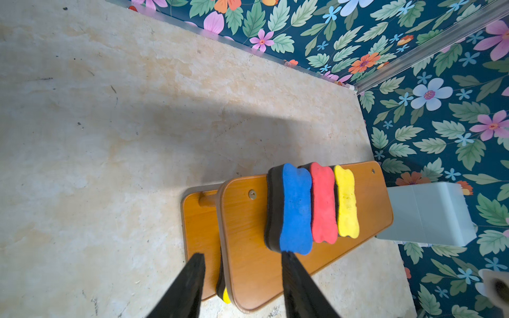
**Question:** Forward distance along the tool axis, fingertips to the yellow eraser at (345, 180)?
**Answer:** about 10.6 cm

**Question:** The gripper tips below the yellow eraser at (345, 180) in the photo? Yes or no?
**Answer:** yes

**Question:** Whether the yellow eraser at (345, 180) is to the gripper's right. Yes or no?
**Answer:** yes

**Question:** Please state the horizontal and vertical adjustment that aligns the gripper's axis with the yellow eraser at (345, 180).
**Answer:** right by 11.2 cm and down by 2.1 cm

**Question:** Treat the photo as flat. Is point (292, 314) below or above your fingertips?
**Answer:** below

